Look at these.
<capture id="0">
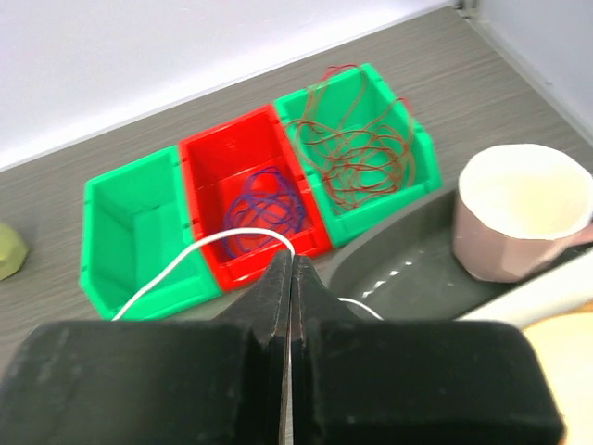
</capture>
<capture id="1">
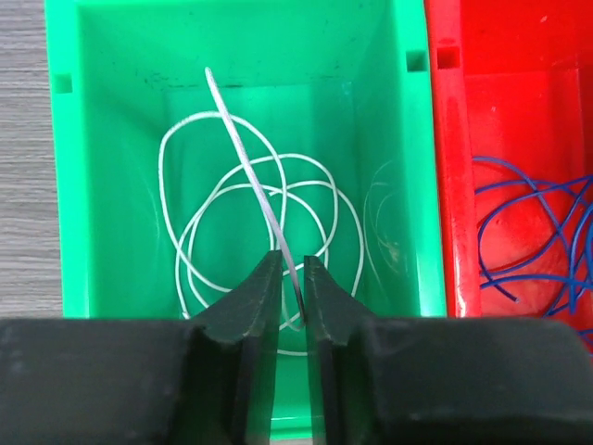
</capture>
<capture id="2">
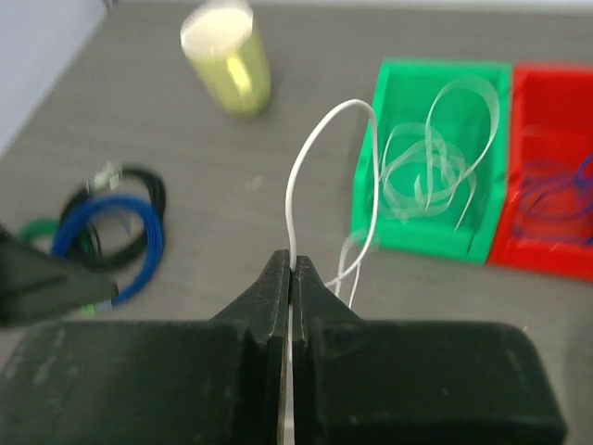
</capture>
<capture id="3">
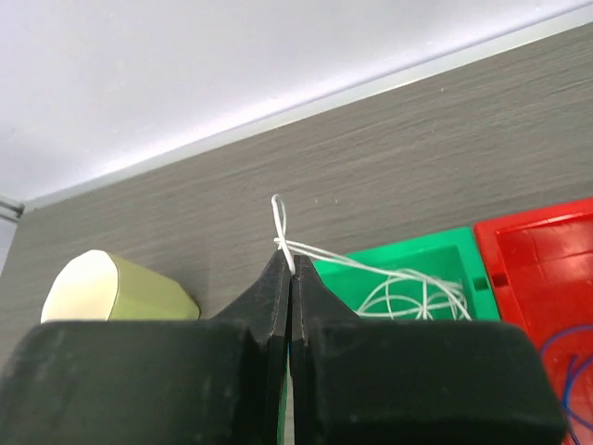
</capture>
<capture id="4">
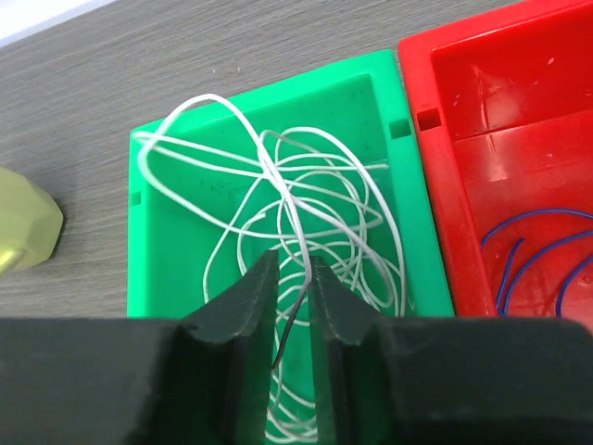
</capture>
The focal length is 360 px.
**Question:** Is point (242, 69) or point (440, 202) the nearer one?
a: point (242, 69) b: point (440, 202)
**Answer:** b

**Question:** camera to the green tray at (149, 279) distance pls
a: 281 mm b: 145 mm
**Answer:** b

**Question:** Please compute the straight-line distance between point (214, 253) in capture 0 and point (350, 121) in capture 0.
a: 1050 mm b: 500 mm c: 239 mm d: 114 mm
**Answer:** c

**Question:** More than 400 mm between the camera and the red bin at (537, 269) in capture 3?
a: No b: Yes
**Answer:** a

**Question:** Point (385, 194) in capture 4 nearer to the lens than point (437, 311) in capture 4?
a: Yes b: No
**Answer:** b

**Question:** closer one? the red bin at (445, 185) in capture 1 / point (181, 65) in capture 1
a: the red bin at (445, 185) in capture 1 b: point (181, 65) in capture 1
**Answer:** a

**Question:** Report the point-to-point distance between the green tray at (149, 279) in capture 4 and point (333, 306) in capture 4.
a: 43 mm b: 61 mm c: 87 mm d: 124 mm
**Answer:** c

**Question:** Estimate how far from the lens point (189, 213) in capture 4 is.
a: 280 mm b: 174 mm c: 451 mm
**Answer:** b

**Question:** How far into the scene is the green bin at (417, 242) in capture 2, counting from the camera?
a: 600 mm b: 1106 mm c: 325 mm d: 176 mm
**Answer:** c

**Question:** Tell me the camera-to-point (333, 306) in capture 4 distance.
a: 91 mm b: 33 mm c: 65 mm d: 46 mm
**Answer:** a

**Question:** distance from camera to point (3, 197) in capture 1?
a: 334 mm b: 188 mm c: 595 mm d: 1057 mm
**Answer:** b

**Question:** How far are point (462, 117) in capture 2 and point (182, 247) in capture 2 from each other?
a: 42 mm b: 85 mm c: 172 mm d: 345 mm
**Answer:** d

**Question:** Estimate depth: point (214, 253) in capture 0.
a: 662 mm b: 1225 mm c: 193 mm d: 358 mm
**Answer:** d

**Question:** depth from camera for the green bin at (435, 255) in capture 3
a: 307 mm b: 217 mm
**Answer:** b

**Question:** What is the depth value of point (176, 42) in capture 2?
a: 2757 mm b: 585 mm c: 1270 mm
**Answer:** b

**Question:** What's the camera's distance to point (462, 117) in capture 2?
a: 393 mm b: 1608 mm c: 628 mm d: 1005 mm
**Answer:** a

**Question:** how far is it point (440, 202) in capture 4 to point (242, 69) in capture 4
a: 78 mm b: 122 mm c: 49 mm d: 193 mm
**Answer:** d

